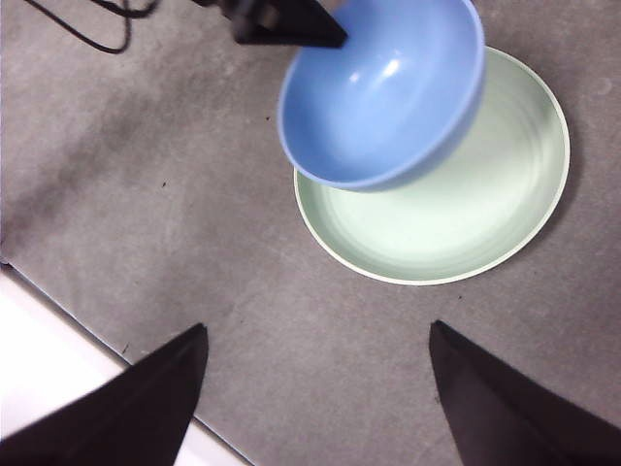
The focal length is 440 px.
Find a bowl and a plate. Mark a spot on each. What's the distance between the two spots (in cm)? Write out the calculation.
Bowl: pixel (374, 111), depth: about 31.2 cm
Plate: pixel (441, 228), depth: about 33.1 cm
Offset in the image plane: about 9.9 cm
Depth offset = 33.1 - 31.2 = 1.9 cm
Straight-line distance = sqrt(offset in the image plane^2 + depth offset^2) = sqrt(9.9^2 + 1.9^2) = 10.1 cm
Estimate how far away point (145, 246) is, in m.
0.423
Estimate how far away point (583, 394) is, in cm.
27.3
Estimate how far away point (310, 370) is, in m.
0.334
